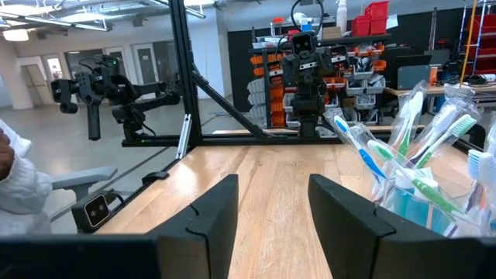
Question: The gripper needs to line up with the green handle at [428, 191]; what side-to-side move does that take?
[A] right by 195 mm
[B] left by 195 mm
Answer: A

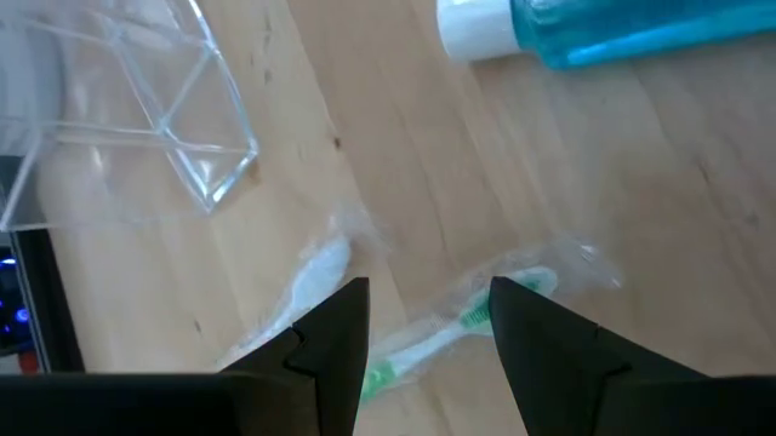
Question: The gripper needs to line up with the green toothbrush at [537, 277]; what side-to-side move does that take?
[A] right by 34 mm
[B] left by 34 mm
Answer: A

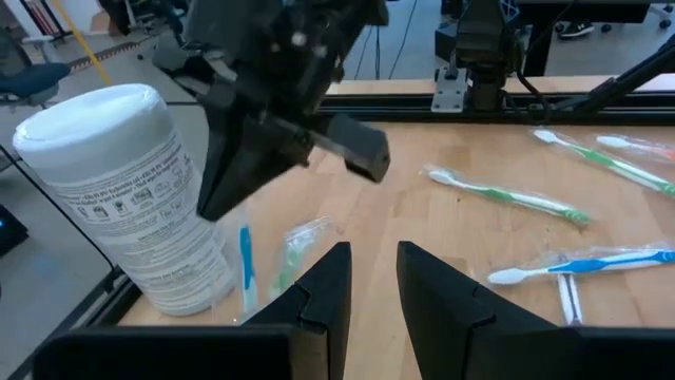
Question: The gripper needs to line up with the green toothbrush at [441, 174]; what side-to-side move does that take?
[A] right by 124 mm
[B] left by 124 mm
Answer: A

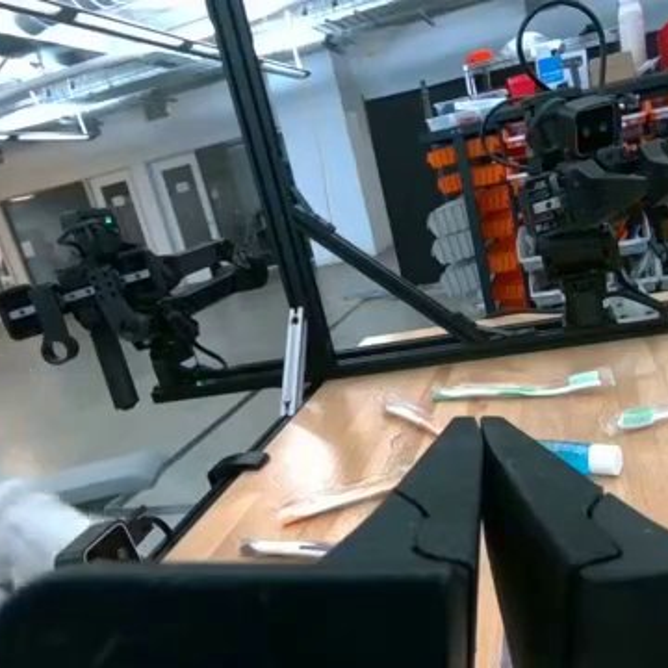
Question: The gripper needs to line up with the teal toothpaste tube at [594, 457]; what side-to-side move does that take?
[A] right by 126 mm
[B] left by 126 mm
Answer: A

